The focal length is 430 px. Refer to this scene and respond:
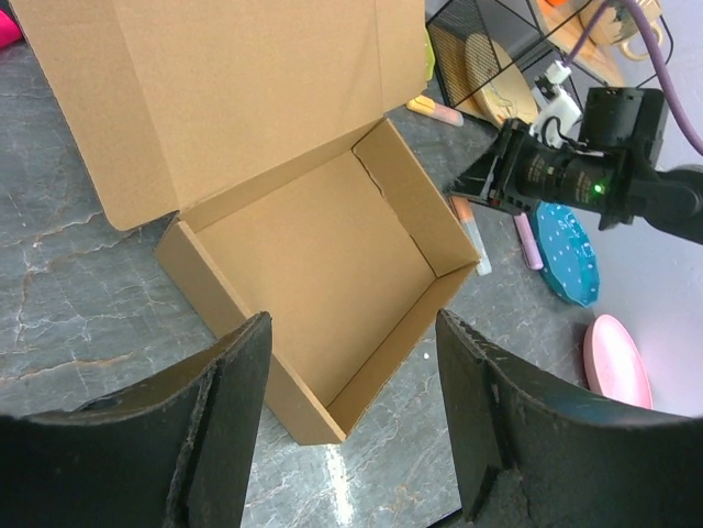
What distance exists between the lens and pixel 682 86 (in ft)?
2.282

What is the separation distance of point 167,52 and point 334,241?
0.224 m

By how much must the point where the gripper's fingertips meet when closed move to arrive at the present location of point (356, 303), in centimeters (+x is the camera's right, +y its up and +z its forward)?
(0.0, -1.8, 26.7)

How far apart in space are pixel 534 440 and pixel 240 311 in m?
0.233

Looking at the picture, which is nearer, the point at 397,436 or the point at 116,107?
the point at 116,107

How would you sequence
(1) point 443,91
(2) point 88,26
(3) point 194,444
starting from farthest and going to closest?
(1) point 443,91, (2) point 88,26, (3) point 194,444

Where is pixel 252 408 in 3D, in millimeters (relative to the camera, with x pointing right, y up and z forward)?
(-29, -40, 119)

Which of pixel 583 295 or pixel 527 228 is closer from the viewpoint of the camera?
pixel 527 228

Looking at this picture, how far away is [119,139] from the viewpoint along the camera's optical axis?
0.711ft

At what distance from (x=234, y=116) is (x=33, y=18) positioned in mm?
122

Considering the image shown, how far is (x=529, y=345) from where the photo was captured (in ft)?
1.944

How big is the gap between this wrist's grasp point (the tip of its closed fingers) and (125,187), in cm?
15.1

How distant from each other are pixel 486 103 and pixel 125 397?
0.689 m

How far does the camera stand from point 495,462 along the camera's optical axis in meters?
0.084

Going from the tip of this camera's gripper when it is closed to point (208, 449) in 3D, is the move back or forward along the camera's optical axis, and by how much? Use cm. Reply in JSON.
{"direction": "back", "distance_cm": 6.3}

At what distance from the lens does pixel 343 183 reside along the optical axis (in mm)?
457

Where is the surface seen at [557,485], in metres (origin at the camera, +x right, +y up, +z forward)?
(0.029, -0.031, 0.061)

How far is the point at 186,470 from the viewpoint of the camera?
7.5 cm

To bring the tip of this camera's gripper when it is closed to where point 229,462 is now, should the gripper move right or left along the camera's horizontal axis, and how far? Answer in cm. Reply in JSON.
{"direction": "left", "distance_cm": 2.8}

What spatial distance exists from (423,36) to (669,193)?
0.272 m

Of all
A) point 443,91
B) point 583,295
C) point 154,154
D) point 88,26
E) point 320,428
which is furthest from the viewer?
point 583,295

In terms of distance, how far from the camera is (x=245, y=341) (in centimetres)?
11.4

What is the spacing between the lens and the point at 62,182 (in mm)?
287

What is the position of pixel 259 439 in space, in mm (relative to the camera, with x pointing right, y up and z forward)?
(-72, -128, 317)

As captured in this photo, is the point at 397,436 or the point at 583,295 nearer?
the point at 397,436

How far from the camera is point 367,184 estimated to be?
1.579ft
